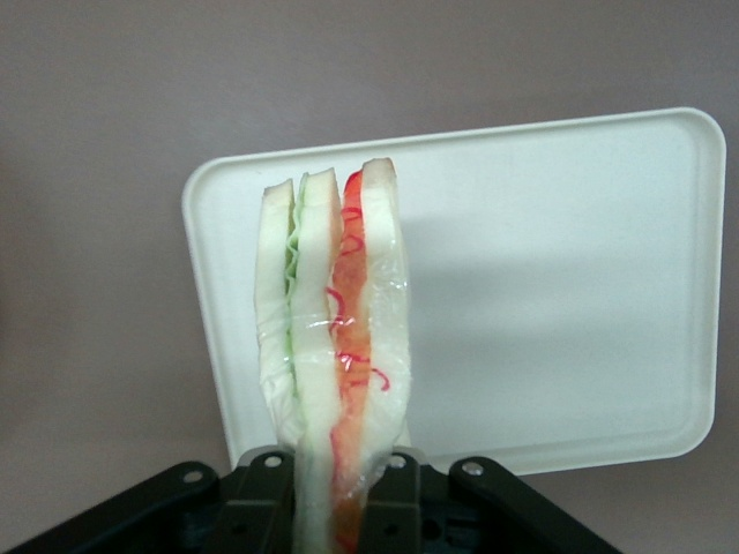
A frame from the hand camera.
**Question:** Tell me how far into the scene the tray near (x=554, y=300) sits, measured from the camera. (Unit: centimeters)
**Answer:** 33.7 cm.

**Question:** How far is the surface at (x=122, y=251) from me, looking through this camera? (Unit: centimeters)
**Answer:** 32.5 cm.

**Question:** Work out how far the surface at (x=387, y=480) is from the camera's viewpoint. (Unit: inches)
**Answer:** 4.3 in.

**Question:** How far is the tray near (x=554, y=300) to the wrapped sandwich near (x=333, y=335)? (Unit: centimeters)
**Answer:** 25.2 cm.

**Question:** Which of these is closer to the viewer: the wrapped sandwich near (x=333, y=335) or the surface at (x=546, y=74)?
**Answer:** The wrapped sandwich near (x=333, y=335).

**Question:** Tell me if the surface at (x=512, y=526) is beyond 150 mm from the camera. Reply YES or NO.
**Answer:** NO.

